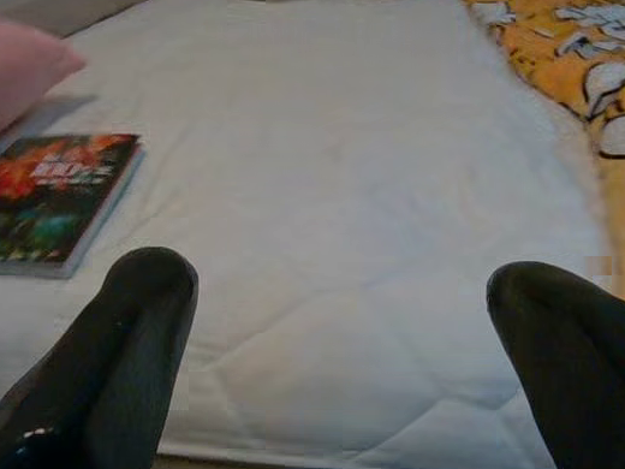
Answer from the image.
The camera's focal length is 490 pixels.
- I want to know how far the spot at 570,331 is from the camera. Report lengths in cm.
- 7.6 centimeters
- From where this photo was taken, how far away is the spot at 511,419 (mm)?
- 302 millimeters
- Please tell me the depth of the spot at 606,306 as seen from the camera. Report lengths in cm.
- 7.7 centimeters
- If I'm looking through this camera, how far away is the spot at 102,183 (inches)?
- 18.1 inches
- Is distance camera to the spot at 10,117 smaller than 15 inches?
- no
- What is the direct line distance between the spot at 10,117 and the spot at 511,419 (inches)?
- 22.5 inches
